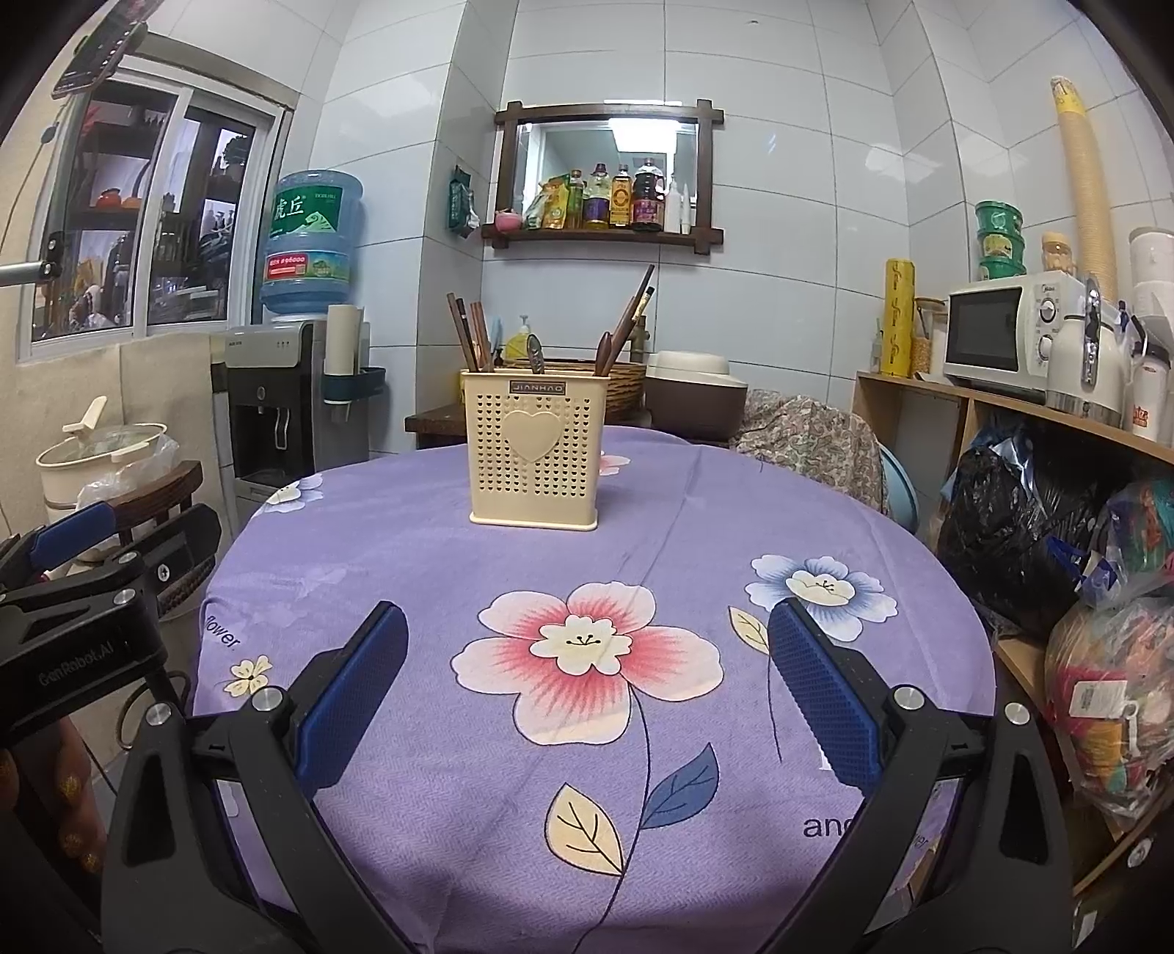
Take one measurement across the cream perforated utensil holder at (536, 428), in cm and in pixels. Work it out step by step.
True size ≈ 12.9 cm
Edges: (468, 449), (600, 452)
Size in pixels = √((600 − 468)² + (452 − 449)²) = 132 px
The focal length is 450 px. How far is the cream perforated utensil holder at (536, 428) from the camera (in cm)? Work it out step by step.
Depth = focal length × true size / size in pixels = 450 × 12.9 / 132 = 44.0 cm
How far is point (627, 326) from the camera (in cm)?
41.7
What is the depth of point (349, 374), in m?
0.94
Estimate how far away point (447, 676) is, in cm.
23.8
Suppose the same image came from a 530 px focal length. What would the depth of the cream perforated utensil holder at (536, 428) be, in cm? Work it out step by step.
Depth = focal length × true size / size in pixels = 530 × 12.9 / 132 = 51.8 cm
